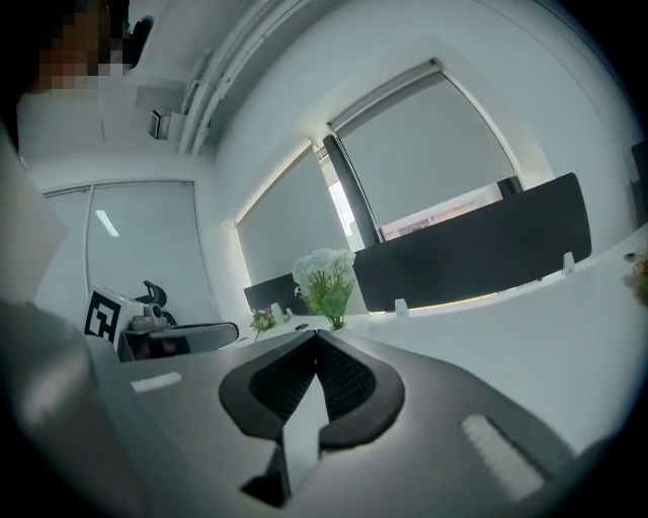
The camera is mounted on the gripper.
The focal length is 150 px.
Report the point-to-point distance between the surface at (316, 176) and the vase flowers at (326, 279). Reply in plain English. Measured point to point, the surface at (316, 176) and the vase flowers at (326, 279) are 73.6 centimeters apart.
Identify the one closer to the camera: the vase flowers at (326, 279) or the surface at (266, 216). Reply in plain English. Between the vase flowers at (326, 279) and the surface at (266, 216), the one closer to the camera is the vase flowers at (326, 279).
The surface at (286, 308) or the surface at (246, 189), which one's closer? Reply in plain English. Of the surface at (246, 189) and the surface at (286, 308), the lower depth value goes to the surface at (286, 308).
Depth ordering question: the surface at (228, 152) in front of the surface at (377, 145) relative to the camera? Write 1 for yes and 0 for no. 0
